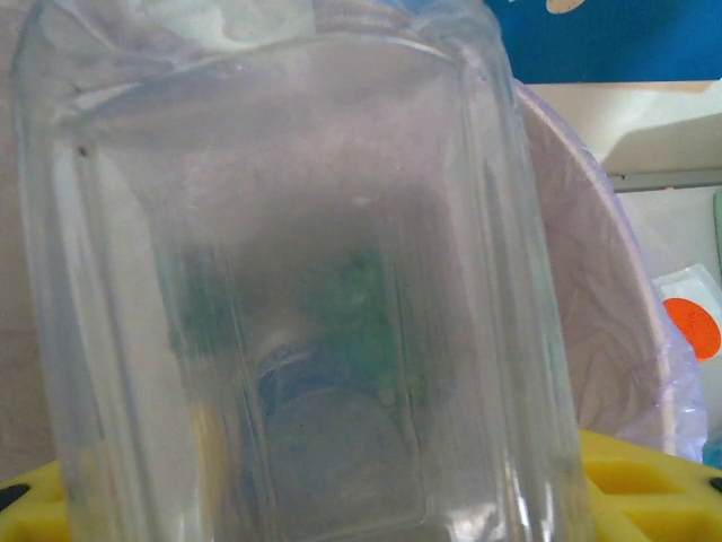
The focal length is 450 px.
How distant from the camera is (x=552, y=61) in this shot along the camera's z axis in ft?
1.327

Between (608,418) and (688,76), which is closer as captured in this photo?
(608,418)

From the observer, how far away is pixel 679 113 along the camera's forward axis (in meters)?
0.499

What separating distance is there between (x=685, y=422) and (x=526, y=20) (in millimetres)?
357

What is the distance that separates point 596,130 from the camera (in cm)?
50.1

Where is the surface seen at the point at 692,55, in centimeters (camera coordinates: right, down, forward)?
(32.1, -20.8, 42.7)

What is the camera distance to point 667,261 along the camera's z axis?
50.3cm

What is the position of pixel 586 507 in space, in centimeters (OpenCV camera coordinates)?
(2.9, 3.1, 5.7)

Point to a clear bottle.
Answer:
[293, 282]

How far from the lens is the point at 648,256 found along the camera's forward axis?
0.504 meters

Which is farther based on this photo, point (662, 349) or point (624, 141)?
point (624, 141)

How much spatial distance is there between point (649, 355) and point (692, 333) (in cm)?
28.6

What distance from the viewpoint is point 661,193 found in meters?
0.552

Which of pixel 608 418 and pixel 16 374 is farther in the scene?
pixel 16 374

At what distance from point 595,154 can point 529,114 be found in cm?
45.7

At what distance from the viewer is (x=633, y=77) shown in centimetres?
43.8

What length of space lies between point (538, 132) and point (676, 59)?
398 mm

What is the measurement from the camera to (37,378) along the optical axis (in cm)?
23.5
